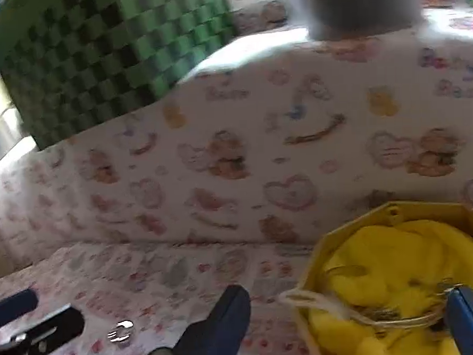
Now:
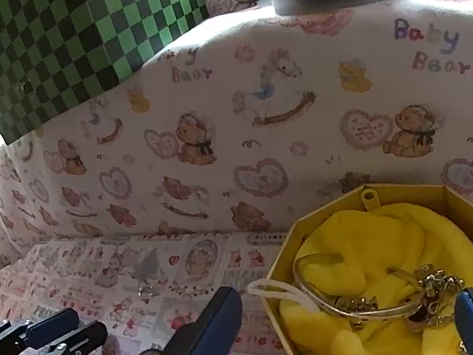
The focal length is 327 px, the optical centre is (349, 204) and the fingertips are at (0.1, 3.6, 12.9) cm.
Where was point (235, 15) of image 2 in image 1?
[266, 35]
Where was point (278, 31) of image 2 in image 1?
[311, 56]
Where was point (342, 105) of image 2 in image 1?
[370, 127]
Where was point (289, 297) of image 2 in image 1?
[318, 306]
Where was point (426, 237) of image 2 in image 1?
[446, 252]
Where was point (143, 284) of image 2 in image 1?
[172, 290]
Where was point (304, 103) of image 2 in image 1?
[333, 124]
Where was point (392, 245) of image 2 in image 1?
[414, 259]
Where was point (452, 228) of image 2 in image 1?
[471, 244]
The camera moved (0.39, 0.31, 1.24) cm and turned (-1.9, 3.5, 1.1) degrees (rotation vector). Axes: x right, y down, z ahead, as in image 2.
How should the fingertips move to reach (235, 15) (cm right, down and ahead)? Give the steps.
Match in image 1: (266, 35)
Lens distortion: too large to triangulate
Estimated depth ~ 19.1 cm
Right of the camera ~ -8.0 cm
Down from the camera ~ -13.2 cm
From the fingertips = (right, down, depth) - fingertips = (-8.0, -13.2, 19.1) - (0.1, 3.6, 12.9) = (-8.1, -16.8, 6.2) cm
If I closed now, would that point be between the fingertips? no
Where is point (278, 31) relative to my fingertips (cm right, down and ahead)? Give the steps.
Match in image 1: (311, 56)
Lens distortion: too large to triangulate
Estimated depth ~ 14.1 cm
Right of the camera ~ -3.5 cm
Down from the camera ~ -8.4 cm
From the fingertips = (right, down, depth) - fingertips = (-3.5, -8.4, 14.1) - (0.1, 3.6, 12.9) = (-3.6, -12.0, 1.2) cm
If I closed now, would that point be between the fingertips? no
